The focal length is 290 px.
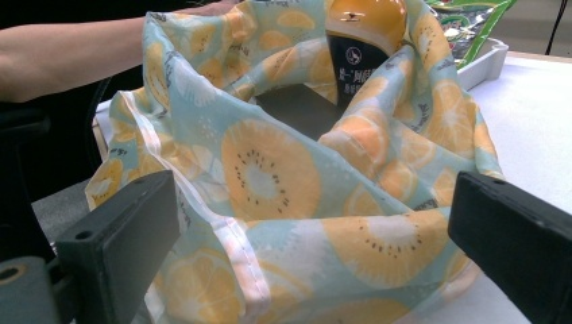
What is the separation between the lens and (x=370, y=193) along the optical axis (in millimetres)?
122

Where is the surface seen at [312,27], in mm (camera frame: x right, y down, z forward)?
(25, -123, 268)

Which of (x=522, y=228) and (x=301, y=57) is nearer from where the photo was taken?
(x=522, y=228)

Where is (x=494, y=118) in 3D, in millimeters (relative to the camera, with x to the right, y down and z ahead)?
(212, -44, 295)

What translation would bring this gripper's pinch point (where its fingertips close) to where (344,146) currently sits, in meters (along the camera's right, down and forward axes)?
(0.017, -0.013, 0.015)

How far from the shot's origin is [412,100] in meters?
0.20

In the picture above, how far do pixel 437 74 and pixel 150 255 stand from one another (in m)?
0.19

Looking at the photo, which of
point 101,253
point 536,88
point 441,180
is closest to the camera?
point 101,253

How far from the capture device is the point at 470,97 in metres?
0.18

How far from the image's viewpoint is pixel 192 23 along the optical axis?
0.22 metres

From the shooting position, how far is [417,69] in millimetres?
204

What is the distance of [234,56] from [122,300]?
0.24 metres

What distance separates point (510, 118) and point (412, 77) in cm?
16.7

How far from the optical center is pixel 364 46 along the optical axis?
0.21m

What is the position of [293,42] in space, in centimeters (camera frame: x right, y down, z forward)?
(0.7, -11.1, 27.4)

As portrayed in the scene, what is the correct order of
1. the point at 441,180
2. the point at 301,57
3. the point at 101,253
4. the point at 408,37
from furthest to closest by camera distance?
the point at 301,57 > the point at 408,37 > the point at 441,180 > the point at 101,253

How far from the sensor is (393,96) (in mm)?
168

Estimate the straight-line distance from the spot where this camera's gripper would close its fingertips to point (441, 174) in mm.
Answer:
85

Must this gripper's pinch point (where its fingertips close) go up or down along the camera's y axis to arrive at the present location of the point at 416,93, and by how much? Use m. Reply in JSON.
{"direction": "up", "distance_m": 0.053}

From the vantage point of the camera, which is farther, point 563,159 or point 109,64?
point 109,64

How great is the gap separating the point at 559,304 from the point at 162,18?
243 mm

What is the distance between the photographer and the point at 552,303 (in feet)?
0.20

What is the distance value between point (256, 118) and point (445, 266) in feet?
0.31

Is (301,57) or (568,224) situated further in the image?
(301,57)

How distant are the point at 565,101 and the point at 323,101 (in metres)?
0.26

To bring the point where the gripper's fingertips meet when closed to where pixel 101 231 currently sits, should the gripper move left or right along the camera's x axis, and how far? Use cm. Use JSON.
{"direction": "left", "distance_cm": 4.5}

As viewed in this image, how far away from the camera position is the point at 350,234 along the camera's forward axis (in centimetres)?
10.8
